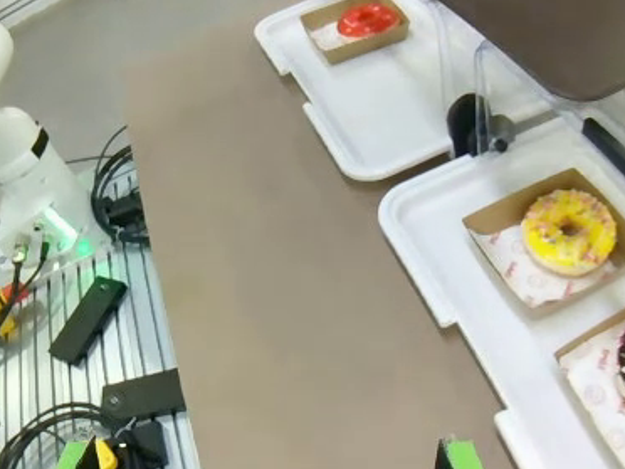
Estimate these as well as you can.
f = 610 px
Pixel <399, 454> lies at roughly 49.3 cm from the camera.
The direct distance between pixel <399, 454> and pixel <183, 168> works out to 49.8 cm.
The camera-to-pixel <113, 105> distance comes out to 262.2 cm.
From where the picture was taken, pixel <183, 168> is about 82.2 cm away.
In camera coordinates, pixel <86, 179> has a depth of 109.6 cm.
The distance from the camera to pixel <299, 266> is 65.6 cm.
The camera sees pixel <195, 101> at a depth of 92.4 cm.
